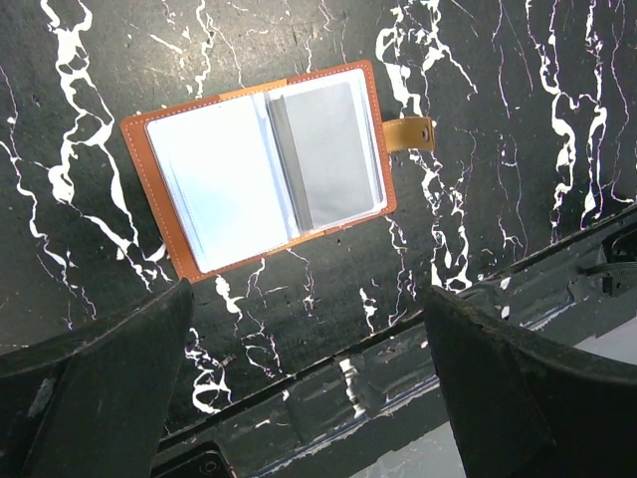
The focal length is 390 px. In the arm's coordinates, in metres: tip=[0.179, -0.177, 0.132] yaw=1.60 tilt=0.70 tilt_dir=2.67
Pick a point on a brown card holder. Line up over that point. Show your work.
Brown card holder: pixel (403, 133)
Going straight down, the gripper lands at: (246, 229)
Offset right in the image ≈ 0.112 m
Offset up in the image ≈ 0.058 m
Image right, in the arm's axes = (cos(yaw), sin(yaw)) = (cos(1.60), sin(1.60)) = (-0.029, 1.000)
Image up, in the arm's axes = (-sin(yaw), cos(yaw)) = (-1.000, -0.029)
Move = offset right · image right + offset up · image up = 0.112 · (-0.029, 1.000) + 0.058 · (-1.000, -0.029) = (-0.061, 0.110) m
Target = tip + move = (0.179, -0.177) + (-0.061, 0.110) = (0.118, -0.067) m
Length of the move = √((-0.061)² + 0.110²) = 0.126 m
Already lined up (within 0.02 m)? 0.126 ≥ 0.02, so no
